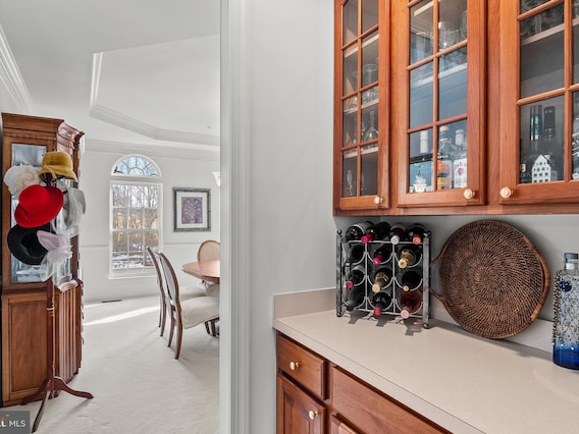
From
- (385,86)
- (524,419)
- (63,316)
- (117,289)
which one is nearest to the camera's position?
(524,419)

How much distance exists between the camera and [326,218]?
1.71m

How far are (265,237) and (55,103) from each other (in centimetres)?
355

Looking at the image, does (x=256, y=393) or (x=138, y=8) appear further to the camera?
(x=138, y=8)

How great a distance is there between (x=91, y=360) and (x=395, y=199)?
3.30 m

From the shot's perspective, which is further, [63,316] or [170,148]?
[170,148]

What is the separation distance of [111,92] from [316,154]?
3.27m

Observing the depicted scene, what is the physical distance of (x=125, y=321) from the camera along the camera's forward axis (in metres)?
4.58

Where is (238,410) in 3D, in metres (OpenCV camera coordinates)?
(-0.22, 0.81, 1.50)

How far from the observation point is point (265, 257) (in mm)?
1550

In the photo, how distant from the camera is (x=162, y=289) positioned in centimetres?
399

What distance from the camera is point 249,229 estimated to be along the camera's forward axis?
4.92 ft

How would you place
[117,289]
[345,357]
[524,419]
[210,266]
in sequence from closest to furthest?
[524,419] < [345,357] < [210,266] < [117,289]

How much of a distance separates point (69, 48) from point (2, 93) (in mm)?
760

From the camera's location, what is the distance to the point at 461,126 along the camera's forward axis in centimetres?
118

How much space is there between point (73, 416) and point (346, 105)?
266 cm

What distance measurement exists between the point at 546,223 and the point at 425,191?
0.41 metres

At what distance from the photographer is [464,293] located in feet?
4.73

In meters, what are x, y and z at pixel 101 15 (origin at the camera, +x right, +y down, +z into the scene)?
(-1.15, -1.23, 2.17)

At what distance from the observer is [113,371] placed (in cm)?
311

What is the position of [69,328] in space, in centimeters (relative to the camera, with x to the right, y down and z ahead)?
(-179, 91, 291)

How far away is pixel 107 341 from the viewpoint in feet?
12.5

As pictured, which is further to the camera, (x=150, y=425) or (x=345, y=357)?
(x=150, y=425)
